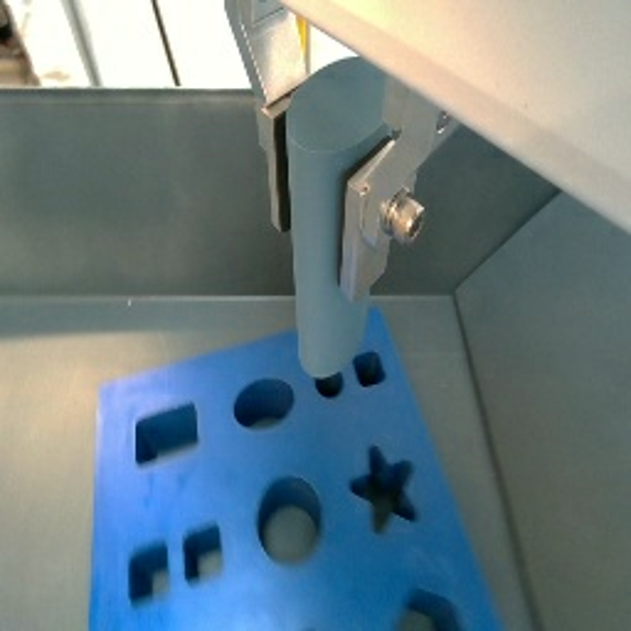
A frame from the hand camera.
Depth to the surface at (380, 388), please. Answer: 11.6 inches.
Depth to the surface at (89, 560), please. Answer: 10.9 inches.
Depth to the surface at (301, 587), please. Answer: 9.0 inches.
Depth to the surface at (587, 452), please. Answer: 10.6 inches.
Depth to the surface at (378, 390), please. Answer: 11.5 inches.
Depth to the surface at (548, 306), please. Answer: 12.6 inches.
